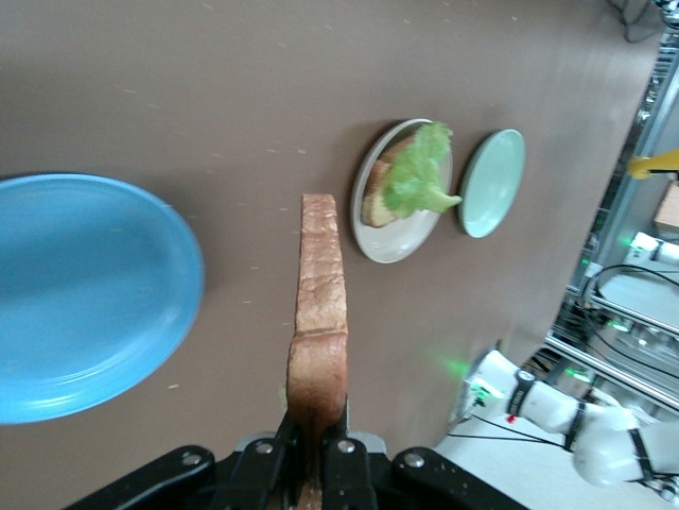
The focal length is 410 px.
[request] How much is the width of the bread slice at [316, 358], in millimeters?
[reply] 16
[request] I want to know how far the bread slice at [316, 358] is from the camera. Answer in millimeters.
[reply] 123
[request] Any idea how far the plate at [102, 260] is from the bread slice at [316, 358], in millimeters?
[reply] 274
